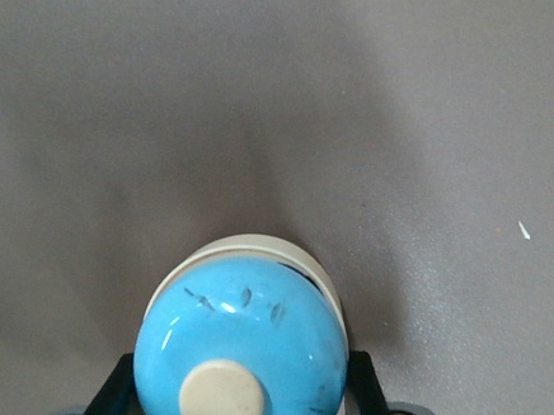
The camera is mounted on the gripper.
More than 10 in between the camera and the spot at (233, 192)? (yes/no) no
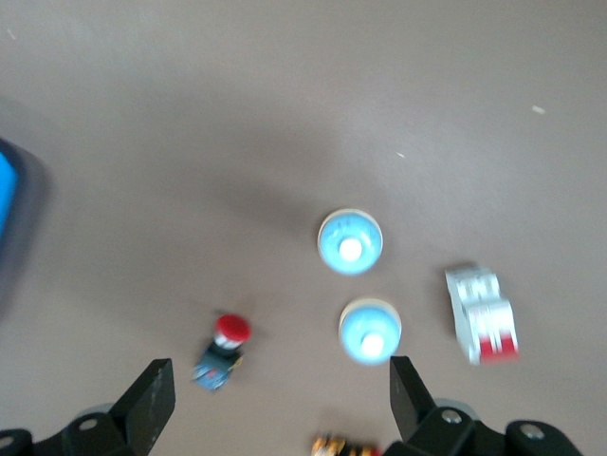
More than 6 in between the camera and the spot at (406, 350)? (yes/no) yes
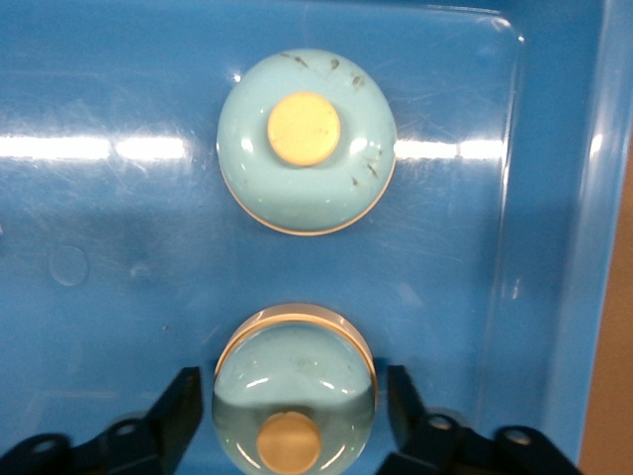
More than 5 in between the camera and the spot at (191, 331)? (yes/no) yes
